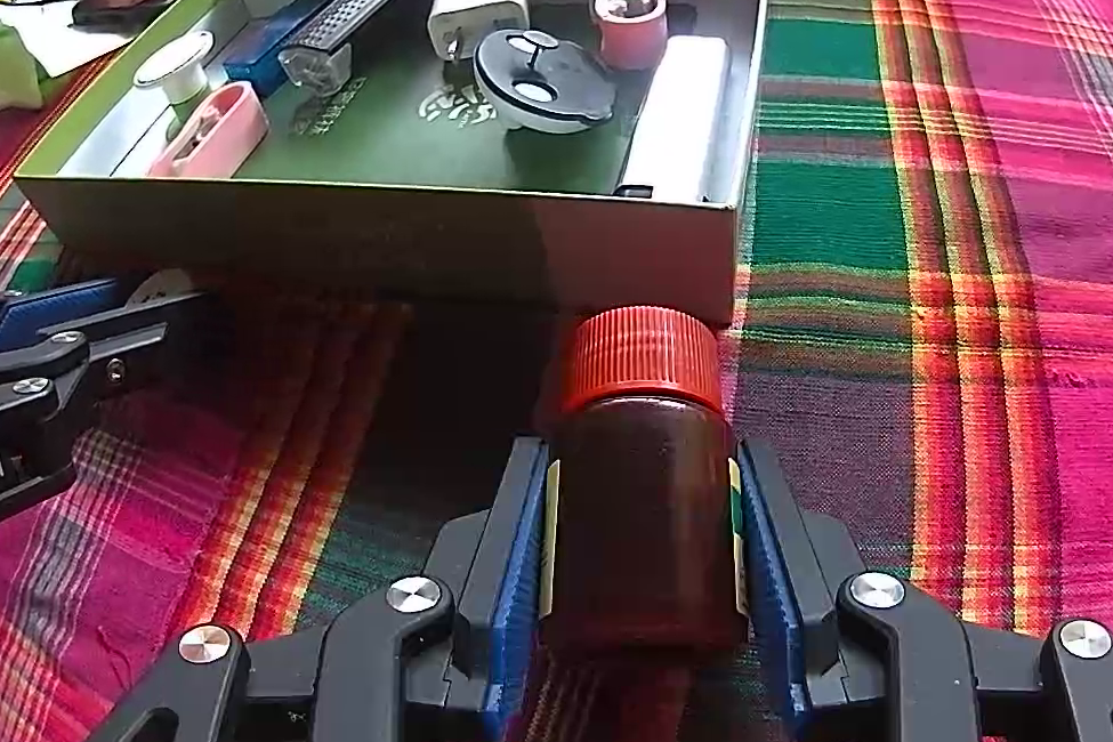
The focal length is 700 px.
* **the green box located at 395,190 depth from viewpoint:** 0.136 m
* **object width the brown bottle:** 0.028 m
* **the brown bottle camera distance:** 0.092 m
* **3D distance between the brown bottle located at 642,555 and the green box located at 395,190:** 0.087 m
